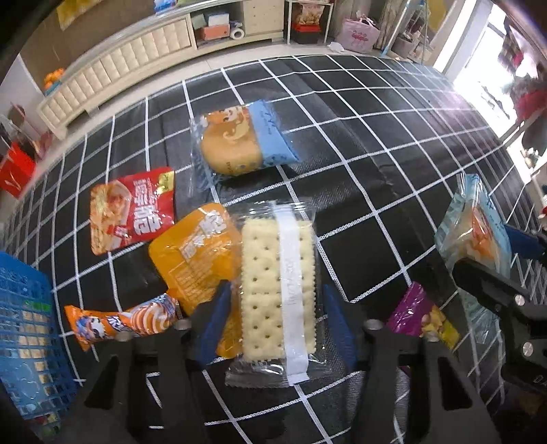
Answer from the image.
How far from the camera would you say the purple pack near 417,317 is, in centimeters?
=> 10.5
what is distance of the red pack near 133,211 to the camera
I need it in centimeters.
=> 12.8
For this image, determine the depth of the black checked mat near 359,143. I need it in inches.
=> 6.1
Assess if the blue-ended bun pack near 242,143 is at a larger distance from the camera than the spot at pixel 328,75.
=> no
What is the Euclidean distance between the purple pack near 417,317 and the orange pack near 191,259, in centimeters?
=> 14.8
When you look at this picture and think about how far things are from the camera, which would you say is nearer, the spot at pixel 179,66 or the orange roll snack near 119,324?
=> orange roll snack near 119,324
